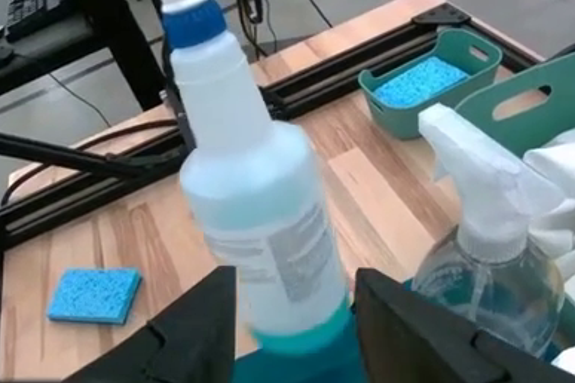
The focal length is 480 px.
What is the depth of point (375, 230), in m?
0.523
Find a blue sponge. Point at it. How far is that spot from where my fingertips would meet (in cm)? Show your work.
Where the fingertips would meet: pixel (297, 286), depth ≈ 10.9 cm
Blue sponge: pixel (427, 83), depth ≈ 60.7 cm
Forward = object depth − fingertip depth = 60.7 − 10.9 = 49.8 cm
Right of the fingertips ≈ 21.2 cm
Down from the fingertips ≈ -17.0 cm
Distance = √(forward² + right² + down²) = √(49.8² + 21.2² + (-17.0)²) = 56.7 cm
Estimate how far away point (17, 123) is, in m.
2.668
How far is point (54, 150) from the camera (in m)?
0.607
